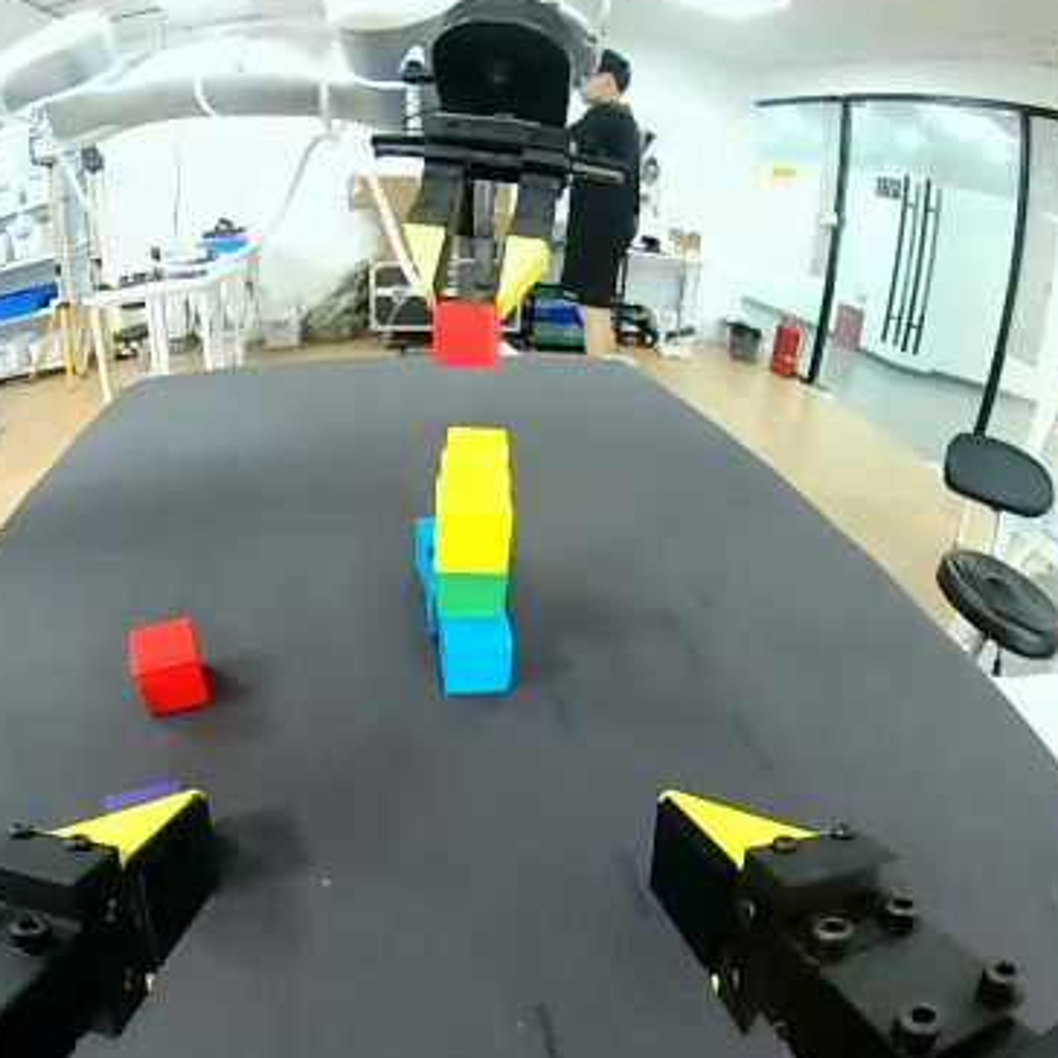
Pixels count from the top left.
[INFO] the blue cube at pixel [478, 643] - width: 3.2 cm
